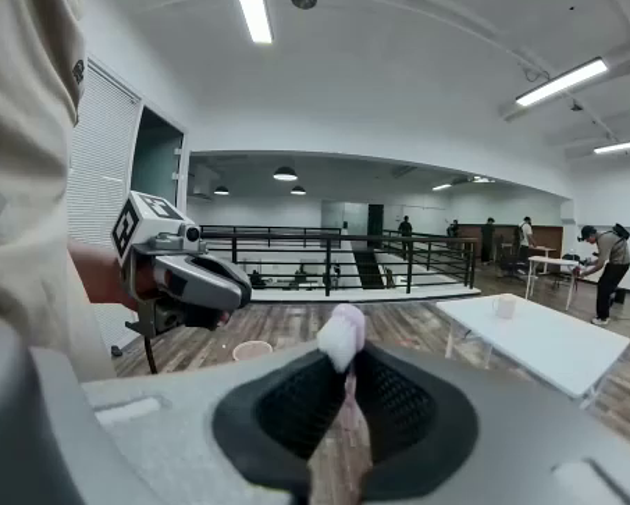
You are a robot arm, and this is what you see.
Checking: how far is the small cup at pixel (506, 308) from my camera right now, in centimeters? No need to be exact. 71 cm.
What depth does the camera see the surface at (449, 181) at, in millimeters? 6312 mm.
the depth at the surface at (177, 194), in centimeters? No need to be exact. 257 cm.
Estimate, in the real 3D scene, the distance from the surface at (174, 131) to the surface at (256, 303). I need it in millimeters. 2561 mm.
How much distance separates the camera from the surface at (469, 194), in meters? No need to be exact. 6.78 m.
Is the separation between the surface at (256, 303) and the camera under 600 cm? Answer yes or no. Yes.
